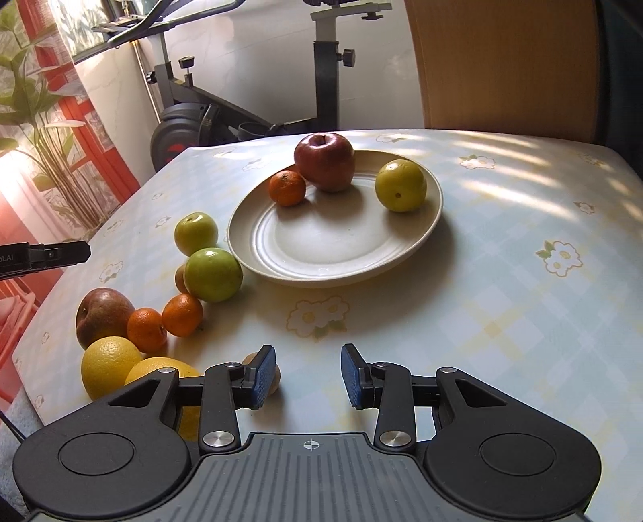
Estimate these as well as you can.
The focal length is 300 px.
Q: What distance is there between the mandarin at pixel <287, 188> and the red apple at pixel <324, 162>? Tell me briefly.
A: 4.7 centimetres or so.
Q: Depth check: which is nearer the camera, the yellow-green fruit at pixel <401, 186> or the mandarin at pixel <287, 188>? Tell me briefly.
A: The yellow-green fruit, I think.
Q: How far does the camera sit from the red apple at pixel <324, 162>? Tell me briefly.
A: Approximately 26.9 centimetres.
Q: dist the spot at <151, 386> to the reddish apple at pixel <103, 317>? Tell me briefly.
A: 17.6 centimetres or so.
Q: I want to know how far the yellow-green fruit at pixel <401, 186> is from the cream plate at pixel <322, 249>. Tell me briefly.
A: approx 8.6 centimetres
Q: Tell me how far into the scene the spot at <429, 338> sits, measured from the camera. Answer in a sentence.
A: The spot at <429, 338> sits about 17.8 centimetres away.
